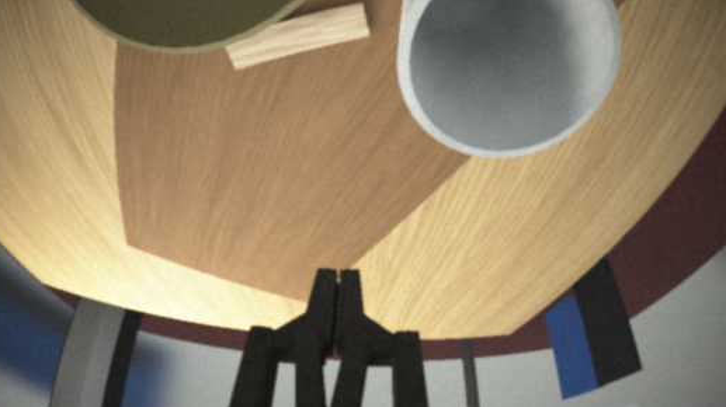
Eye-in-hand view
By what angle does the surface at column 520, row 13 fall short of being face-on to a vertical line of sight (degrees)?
approximately 83°
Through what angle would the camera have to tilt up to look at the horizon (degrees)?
approximately 40°
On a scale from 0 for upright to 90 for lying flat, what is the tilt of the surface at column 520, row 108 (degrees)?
approximately 7°
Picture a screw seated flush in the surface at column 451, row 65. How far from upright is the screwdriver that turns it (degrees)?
approximately 83°
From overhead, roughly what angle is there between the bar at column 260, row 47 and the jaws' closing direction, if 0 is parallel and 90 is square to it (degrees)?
approximately 12°
